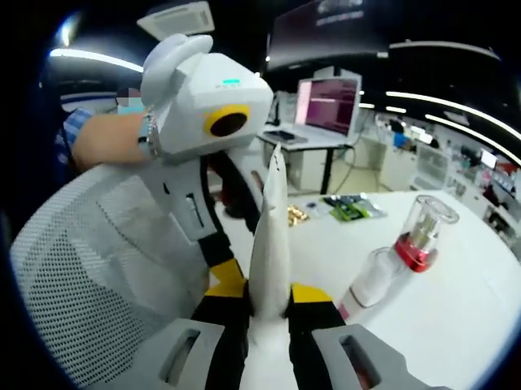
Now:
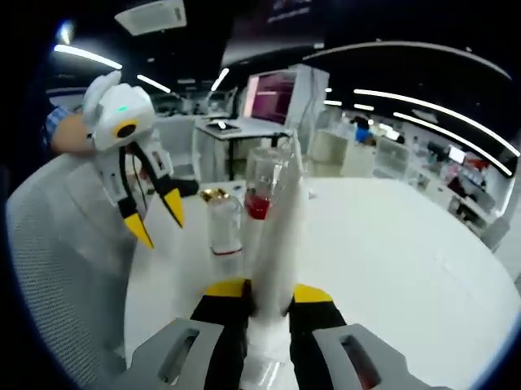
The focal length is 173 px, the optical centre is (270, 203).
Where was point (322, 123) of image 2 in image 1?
[359, 128]
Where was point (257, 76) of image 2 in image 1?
[309, 81]
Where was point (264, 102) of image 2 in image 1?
[319, 110]
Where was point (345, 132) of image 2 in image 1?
[384, 137]
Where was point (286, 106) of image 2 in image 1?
[349, 115]
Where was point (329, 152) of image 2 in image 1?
[367, 158]
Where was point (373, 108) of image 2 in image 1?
[405, 110]
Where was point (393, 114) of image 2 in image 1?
[425, 116]
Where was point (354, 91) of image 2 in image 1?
[386, 93]
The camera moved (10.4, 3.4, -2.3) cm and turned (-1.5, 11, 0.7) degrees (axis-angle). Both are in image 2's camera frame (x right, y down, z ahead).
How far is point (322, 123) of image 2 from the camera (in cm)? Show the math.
Same point in image 1: (359, 128)
Lens distortion: too large to triangulate
Depth ≈ 352.1 cm
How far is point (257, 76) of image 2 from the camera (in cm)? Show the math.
Same point in image 1: (309, 81)
Lens distortion: too large to triangulate
Depth ≈ 64.2 cm
